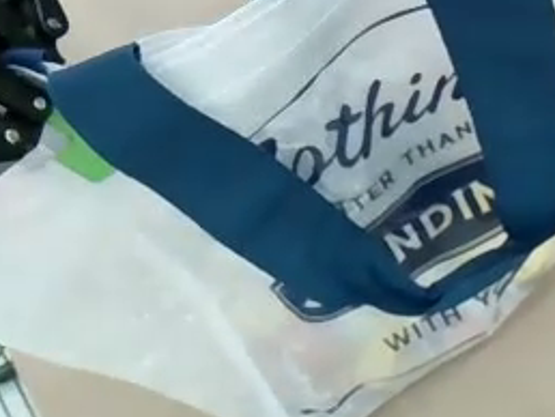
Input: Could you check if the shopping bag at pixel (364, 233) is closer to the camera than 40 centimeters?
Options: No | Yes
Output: Yes
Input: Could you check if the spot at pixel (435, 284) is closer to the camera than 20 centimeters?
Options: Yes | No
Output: No
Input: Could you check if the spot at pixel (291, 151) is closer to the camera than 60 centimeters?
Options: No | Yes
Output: Yes
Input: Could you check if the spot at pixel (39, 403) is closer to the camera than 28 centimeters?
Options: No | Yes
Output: No
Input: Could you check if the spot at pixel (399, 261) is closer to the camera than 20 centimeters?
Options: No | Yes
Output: No
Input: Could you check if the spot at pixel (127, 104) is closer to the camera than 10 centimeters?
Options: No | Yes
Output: No
